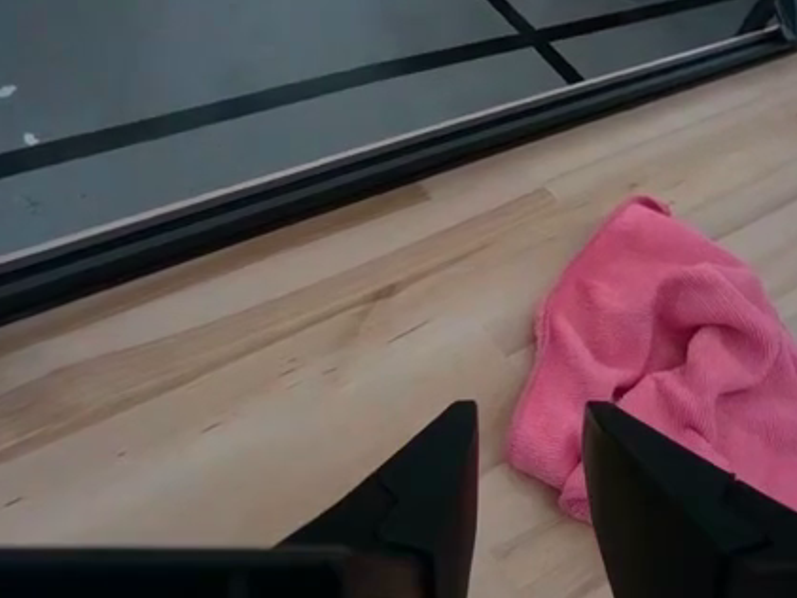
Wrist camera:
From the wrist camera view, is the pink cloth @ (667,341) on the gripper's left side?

nope

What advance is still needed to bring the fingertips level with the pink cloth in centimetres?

23.0

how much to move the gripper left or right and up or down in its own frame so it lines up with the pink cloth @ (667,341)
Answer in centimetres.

right: 9.8; down: 7.2

